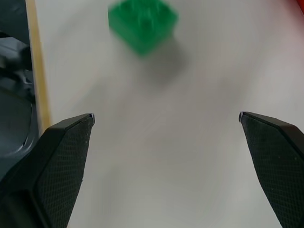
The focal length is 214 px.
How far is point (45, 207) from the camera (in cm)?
5.8
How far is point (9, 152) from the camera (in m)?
0.298
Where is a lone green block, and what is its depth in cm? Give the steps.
Pixel: (142, 20)
Endpoints: (121, 1), (164, 39)
Size in the image = sqrt((164 - 121)**2 + (39 - 1)**2) = 57 px
True size ~ 4.1 cm
Depth = focal length * true size / size in the image = 214 * 4.1 / 57 = 15.4 cm
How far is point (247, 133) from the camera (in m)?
0.100
